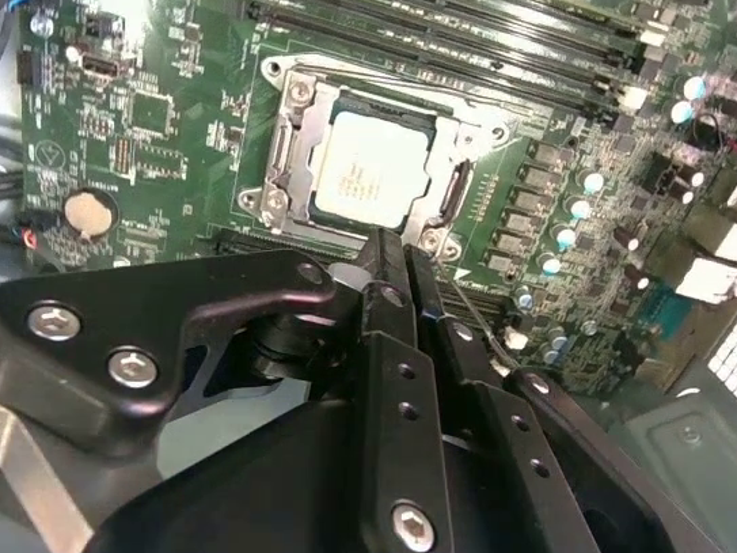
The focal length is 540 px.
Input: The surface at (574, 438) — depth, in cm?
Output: 10.4 centimeters
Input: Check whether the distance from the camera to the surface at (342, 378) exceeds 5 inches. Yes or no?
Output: no
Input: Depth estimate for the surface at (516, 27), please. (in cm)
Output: 20.7 centimeters
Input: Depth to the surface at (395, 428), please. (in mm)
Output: 76 millimeters
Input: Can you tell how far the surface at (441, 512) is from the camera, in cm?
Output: 6.6 centimeters
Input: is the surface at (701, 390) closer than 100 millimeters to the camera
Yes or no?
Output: no
